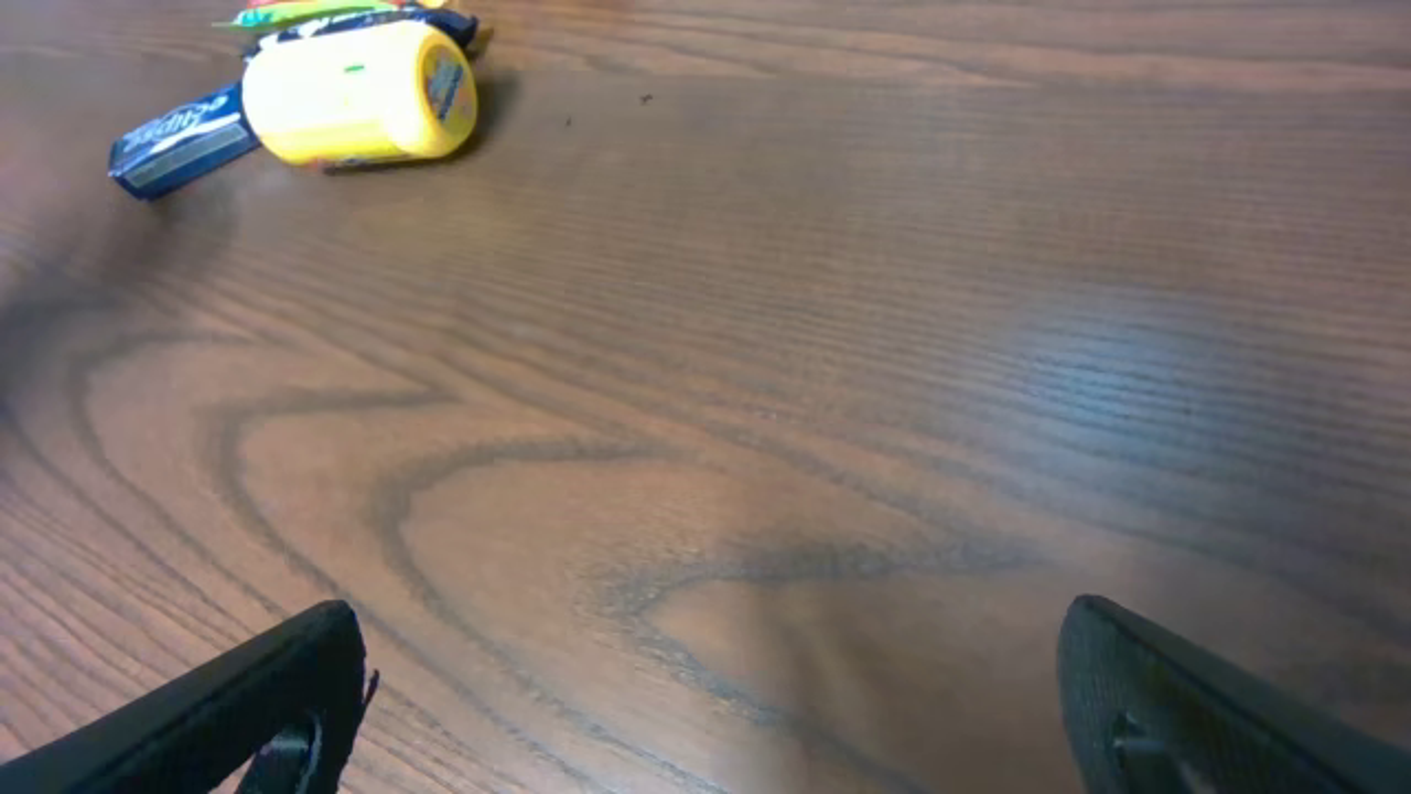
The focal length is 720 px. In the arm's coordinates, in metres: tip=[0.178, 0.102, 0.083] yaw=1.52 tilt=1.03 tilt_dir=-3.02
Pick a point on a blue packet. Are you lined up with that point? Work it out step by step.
Blue packet: pixel (188, 142)
Spot straight below the gripper: (805, 747)
Error right in the image ≈ -0.303 m
Error up in the image ≈ 0.294 m
Image right, in the arm's axes = (cos(yaw), sin(yaw)) = (cos(1.52), sin(1.52)) = (0.051, 0.999)
Image up, in the arm's axes = (-sin(yaw), cos(yaw)) = (-0.999, 0.051)
Move = error right · image right + error up · image up = -0.303 · (0.051, 0.999) + 0.294 · (-0.999, 0.051) = (-0.309, -0.288) m
New position = tip + move = (0.178, 0.102) + (-0.309, -0.288) = (-0.131, -0.186) m
Length of the move = √((-0.309)² + (-0.288)²) = 0.422 m
Lined up (within 0.02 m)? 0.422 ≥ 0.02, so no
